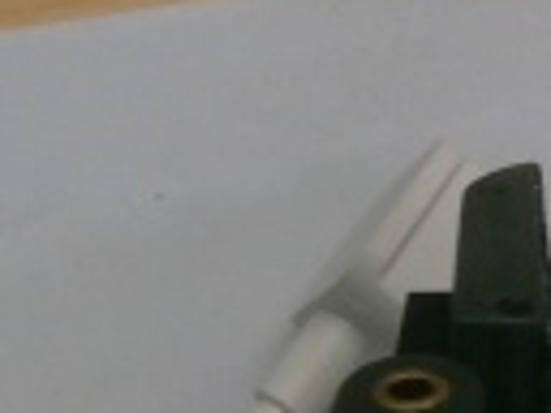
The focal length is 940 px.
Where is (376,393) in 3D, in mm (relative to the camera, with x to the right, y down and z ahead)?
(8, 15, 73)

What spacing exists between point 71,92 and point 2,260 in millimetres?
42

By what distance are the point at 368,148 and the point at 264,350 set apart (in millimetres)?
51

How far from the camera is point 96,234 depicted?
199 mm

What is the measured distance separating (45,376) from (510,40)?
0.124 metres

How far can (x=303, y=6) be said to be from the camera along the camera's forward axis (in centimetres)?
23.0

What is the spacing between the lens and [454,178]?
0.511ft

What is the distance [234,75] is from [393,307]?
0.090 meters

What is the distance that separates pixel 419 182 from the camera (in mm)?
155

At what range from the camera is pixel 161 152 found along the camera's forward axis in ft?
0.685

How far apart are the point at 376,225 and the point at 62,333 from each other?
67mm

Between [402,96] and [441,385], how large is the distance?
145mm

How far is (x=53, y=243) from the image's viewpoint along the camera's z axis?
0.199 meters

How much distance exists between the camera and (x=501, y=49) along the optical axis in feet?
0.711

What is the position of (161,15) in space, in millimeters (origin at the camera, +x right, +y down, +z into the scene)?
(-25, -45, 231)

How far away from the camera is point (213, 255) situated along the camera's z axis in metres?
0.193

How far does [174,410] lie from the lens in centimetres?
17.7

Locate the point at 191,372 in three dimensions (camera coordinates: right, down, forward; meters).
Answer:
(-0.014, 0.030, 0.180)
